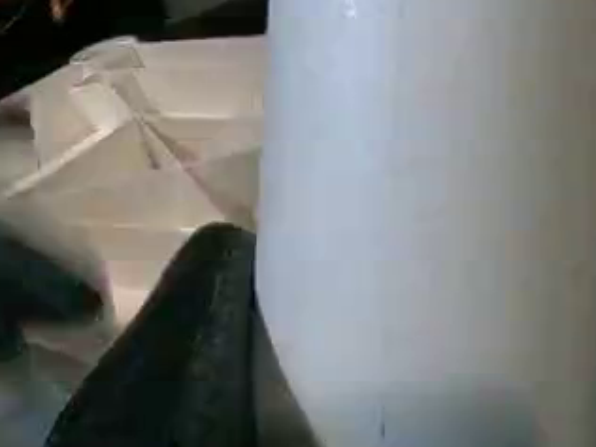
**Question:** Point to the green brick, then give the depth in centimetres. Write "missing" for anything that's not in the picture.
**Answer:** missing

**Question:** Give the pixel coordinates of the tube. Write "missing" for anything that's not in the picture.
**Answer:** (432, 123)

